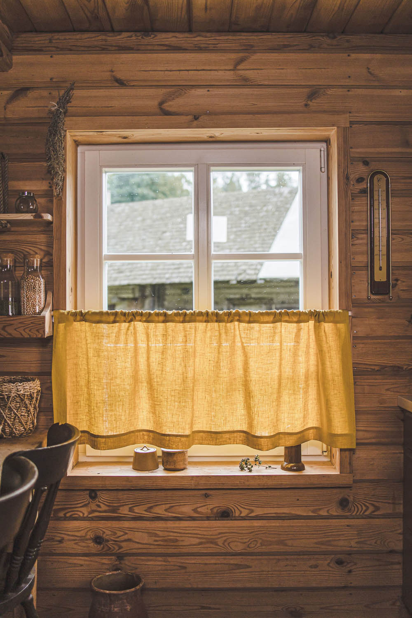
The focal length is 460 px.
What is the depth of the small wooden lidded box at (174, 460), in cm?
193.2
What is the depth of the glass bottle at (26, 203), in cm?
186.9
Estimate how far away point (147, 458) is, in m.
1.940
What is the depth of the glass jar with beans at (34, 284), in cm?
185.3
